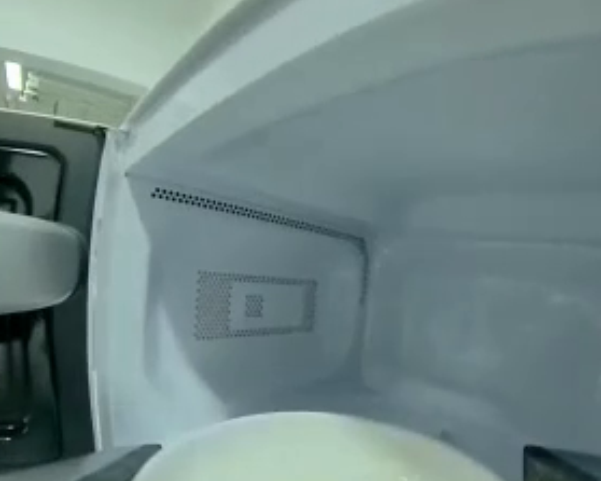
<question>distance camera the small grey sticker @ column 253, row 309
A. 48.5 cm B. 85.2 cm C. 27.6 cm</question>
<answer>C</answer>
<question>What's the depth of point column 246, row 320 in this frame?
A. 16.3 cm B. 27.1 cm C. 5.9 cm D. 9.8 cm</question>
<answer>B</answer>
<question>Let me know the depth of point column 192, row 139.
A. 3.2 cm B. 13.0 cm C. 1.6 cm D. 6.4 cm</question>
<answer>B</answer>
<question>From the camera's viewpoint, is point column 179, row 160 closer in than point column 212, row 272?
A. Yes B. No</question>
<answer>A</answer>
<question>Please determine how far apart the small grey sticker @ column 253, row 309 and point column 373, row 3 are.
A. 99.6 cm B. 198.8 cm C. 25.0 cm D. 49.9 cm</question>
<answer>C</answer>
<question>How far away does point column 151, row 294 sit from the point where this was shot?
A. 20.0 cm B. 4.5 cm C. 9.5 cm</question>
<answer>A</answer>
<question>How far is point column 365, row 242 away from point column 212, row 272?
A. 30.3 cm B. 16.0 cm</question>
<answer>B</answer>
